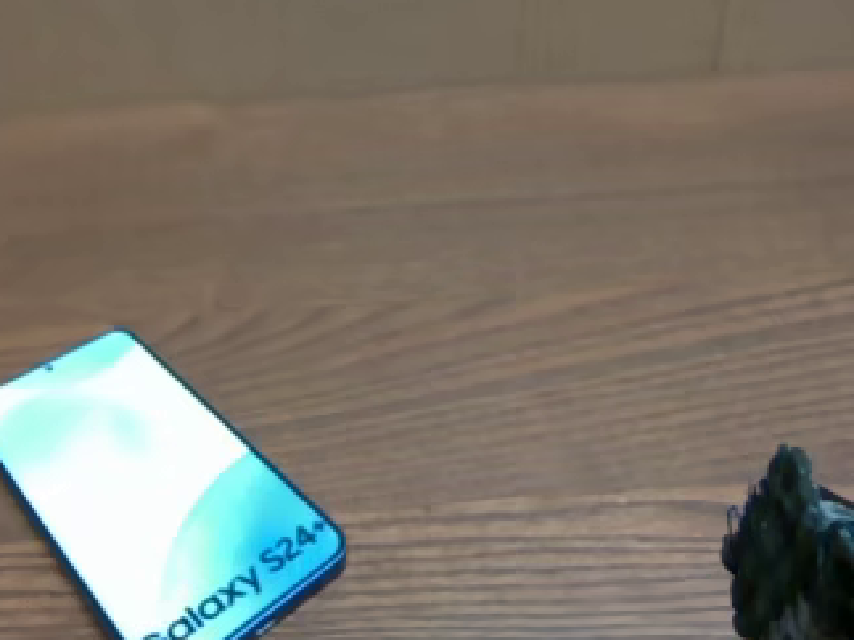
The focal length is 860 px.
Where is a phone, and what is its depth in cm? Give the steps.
Location: (196, 543)
Edges: (61, 559), (233, 431)
Size in pixels = √((233 - 61)² + (559 - 431)²) = 214 px
Physical size ≈ 7.3 cm
Depth = focal length · physical size / size in pixels = 860 · 7.3 / 214 = 29.3 cm
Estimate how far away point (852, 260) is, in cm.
41.6
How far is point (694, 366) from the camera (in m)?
0.357
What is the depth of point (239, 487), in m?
0.301
